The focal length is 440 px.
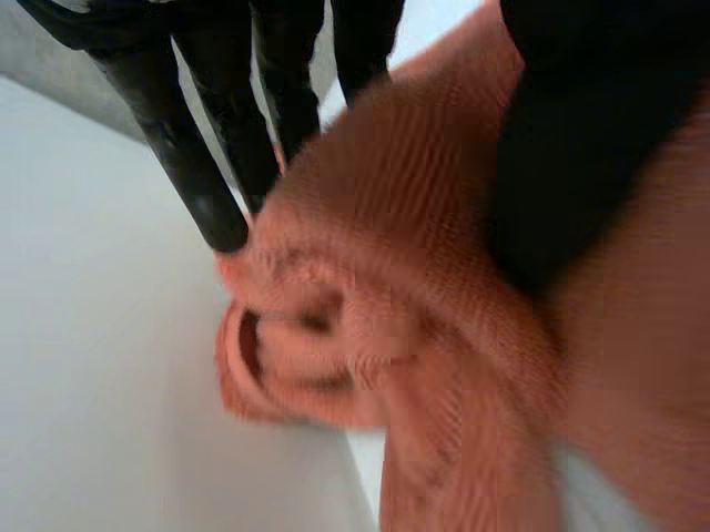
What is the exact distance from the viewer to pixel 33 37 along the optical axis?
43.8 centimetres

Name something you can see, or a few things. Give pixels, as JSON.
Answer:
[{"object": "towel", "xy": [421, 331]}]

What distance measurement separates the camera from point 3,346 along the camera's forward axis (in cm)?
21.2

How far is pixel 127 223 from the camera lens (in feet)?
1.133

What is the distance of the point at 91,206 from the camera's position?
0.334 m

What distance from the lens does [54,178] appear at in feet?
1.096

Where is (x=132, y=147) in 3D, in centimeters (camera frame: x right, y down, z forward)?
(-24.2, -13.2, 46.8)

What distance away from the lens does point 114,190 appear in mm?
372

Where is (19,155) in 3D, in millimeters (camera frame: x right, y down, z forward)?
(-259, -88, 332)

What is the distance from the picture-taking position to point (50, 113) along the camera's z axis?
43.2cm

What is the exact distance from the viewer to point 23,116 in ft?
1.287
